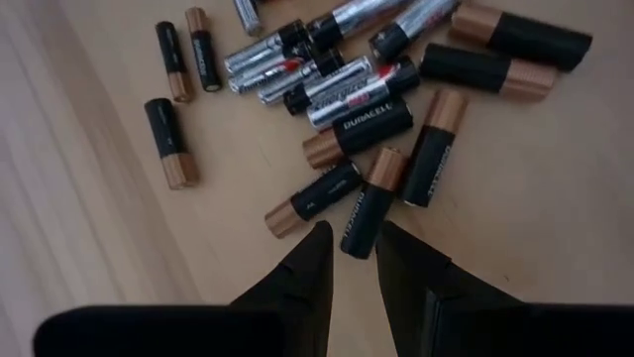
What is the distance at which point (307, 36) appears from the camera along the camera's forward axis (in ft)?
0.485

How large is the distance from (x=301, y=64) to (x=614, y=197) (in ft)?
0.453

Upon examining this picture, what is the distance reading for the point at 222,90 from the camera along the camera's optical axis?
0.168m

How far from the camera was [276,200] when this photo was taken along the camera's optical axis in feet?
0.521

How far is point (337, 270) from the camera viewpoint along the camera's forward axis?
0.150 m

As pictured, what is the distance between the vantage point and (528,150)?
5.08 inches

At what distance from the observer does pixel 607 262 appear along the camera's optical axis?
0.398 feet

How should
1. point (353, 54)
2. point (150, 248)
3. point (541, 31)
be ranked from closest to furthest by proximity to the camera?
point (541, 31) → point (353, 54) → point (150, 248)

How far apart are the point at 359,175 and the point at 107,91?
15.9 centimetres

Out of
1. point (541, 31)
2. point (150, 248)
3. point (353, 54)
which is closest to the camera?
point (541, 31)

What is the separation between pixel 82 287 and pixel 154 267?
0.182ft

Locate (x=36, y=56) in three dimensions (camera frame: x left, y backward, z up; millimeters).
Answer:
(183, -206, 81)

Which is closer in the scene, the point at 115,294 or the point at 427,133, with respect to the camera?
the point at 427,133

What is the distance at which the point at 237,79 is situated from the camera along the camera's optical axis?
159 millimetres

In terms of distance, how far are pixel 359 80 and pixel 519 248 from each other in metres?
0.096

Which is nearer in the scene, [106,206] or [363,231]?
[363,231]

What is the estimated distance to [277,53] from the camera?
0.153m

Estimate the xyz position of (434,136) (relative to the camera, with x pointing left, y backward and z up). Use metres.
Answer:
(-0.047, -0.130, 0.018)

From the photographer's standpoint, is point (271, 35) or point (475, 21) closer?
point (475, 21)

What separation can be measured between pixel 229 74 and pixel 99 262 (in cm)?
13.5

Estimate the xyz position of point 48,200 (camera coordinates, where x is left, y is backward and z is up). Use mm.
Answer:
(172, -202, -12)

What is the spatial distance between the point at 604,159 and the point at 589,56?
0.041m

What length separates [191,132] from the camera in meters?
0.173
